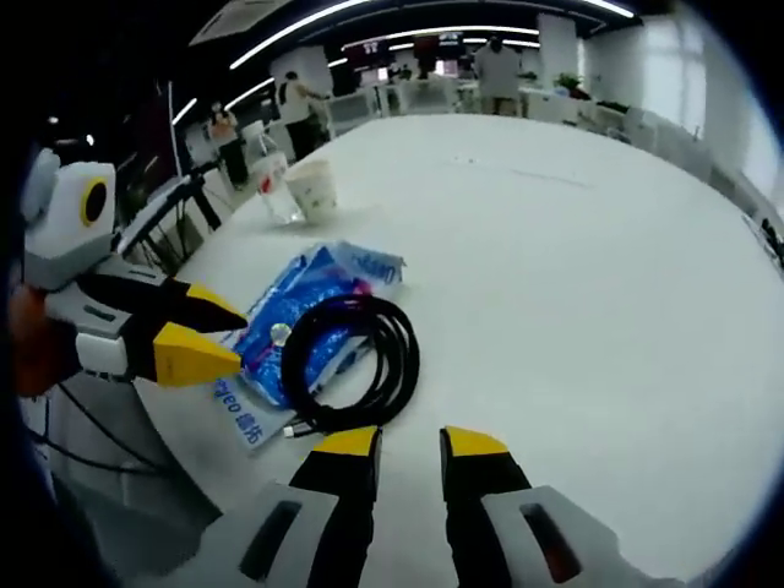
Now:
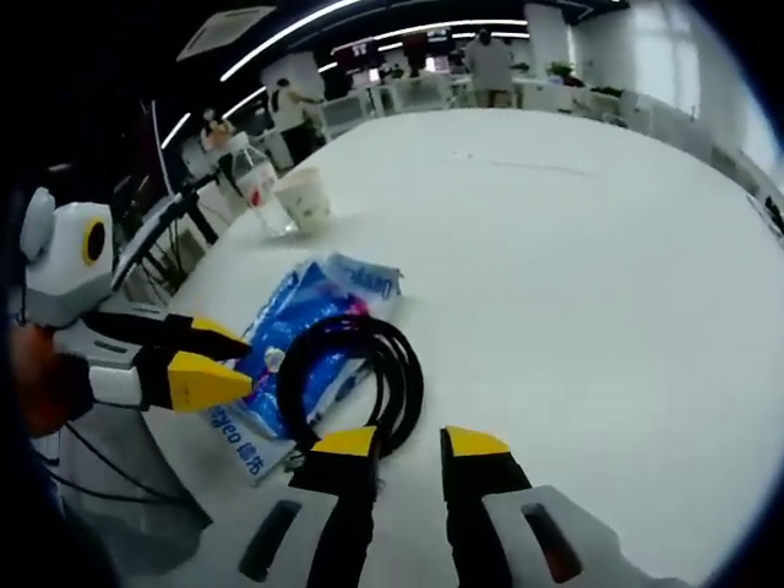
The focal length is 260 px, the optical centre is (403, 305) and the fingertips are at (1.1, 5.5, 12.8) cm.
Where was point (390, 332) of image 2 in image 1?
[391, 312]
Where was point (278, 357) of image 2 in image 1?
[284, 331]
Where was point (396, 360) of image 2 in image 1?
[396, 339]
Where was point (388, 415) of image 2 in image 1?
[387, 386]
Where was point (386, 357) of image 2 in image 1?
[387, 335]
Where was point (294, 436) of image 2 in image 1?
[295, 406]
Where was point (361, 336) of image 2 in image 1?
[365, 315]
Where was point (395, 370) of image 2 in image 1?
[394, 348]
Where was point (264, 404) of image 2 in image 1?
[267, 375]
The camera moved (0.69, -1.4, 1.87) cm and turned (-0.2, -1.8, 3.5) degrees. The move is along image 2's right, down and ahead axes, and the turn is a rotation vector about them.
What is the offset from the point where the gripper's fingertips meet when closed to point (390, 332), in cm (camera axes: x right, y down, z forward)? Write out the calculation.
Same point in image 1: (391, 312)
Lens distortion: small
With the camera's turn undone = (391, 312) rotated by (0.2, 1.8, -3.5) degrees = (400, 312)
Shift in y = 312 - 332 = -20 px
Pixels from centre = 312 - 305 = 7 px
Depth = (focal length · move down - pixels from centre · move ahead) / shift = (260 · (-1.4) - 7 · 1.87) / (-20) = (-364 - 13.09) / (-20) = -377.09 / (-20) = 18.9 cm
Right of the camera = (x - centre x) · depth / focal length = (390 - 403) · 18.9 / 260 = -0.9 cm
Down from the camera = (y - centre y) · depth / focal length = (332 - 305) · 18.9 / 260 = 2.0 cm
From the fingertips = (right, down, depth) - fingertips = (-0.9, 2.0, 18.9) - (1.1, 5.5, 12.8) = (-2.0, -3.5, 6.1) cm
Between the fingers? no
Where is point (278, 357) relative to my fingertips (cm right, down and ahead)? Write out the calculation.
Same point in image 1: (284, 331)
Lens distortion: too large to triangulate
Depth ≈ 19.0 cm
Right of the camera ≈ -10.1 cm
Down from the camera ≈ 4.1 cm
From the fingertips = (right, down, depth) - fingertips = (-10.1, 4.1, 19.0) - (1.1, 5.5, 12.8) = (-11.2, -1.4, 6.2) cm
Between the fingers? no
